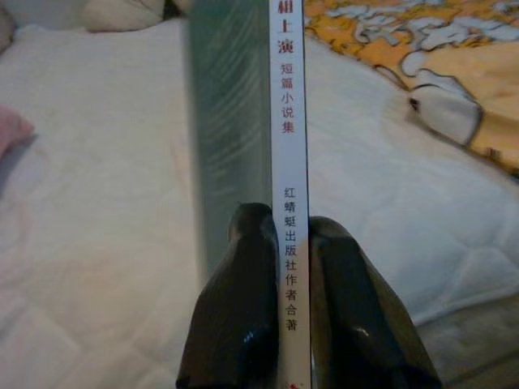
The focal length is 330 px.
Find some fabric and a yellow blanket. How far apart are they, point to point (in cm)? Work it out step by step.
Fabric: pixel (103, 15), depth ≈ 93.8 cm
Yellow blanket: pixel (426, 40), depth ≈ 73.9 cm
Offset in the image plane ≈ 84.2 cm
Depth offset = 93.8 − 73.9 = 19.9 cm
Distance = √(offset in the image plane² + depth offset²) = √(84.2² + 19.9²) = 86.5 cm
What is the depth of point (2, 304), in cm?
28.1
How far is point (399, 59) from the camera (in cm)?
65.7
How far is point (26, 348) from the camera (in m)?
0.263
